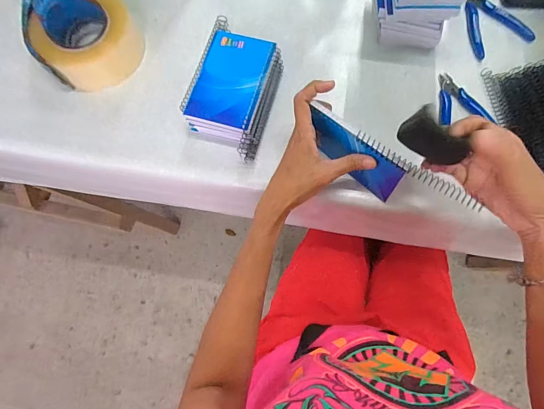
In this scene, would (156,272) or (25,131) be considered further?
(156,272)

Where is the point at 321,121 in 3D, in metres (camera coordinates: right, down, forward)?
(0.063, -0.100, 0.407)

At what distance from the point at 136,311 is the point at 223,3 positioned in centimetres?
98.6

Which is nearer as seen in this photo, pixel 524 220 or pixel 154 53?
pixel 524 220

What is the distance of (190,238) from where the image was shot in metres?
1.22

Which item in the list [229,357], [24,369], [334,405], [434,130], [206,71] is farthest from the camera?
[24,369]

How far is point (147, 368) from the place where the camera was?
1.10 m

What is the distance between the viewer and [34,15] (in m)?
0.45

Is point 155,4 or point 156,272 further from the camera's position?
point 156,272

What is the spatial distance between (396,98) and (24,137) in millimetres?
511

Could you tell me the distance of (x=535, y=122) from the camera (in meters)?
0.39

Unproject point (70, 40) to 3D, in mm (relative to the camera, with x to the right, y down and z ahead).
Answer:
(-269, -219, 489)

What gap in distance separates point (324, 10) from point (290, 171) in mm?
297

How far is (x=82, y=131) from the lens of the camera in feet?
1.54

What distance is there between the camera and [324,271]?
1.885 ft

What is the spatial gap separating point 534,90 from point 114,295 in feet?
4.04

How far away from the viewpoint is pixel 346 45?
1.593ft

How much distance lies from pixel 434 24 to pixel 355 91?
0.412ft

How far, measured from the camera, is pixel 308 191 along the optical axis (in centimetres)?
36.6

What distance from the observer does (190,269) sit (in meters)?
1.21

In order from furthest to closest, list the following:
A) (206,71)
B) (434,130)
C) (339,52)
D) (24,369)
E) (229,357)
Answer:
(24,369) → (339,52) → (206,71) → (229,357) → (434,130)

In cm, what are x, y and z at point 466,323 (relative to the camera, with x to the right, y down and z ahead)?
(66.9, 40.8, 106.4)

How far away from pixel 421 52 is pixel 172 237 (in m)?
0.98
